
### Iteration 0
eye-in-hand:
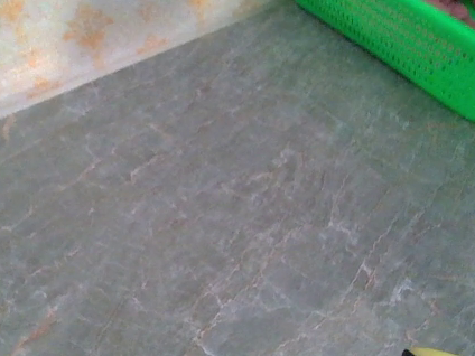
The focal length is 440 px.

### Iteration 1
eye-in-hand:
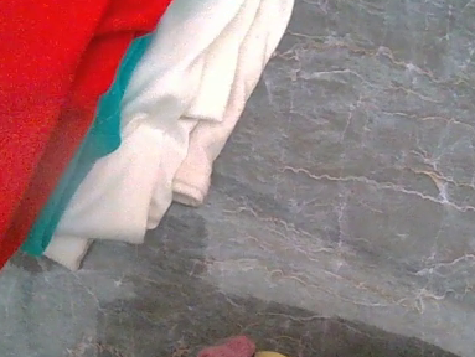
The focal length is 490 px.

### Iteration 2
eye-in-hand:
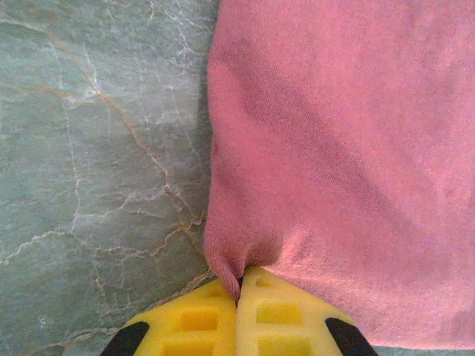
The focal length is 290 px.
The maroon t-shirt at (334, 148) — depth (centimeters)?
10.0

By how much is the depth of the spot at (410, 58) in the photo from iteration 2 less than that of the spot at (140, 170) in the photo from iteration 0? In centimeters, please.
29.7

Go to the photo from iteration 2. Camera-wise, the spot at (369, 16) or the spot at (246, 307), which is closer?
spot at (246, 307)

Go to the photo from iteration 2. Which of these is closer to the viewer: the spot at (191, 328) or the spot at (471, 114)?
spot at (191, 328)

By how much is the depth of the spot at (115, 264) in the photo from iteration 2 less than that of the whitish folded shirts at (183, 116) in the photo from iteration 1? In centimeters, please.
8.2

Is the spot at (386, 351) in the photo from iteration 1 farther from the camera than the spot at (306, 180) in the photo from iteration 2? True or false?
true

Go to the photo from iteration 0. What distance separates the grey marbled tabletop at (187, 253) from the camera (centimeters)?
35.0

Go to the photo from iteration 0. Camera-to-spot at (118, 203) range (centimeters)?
38.2

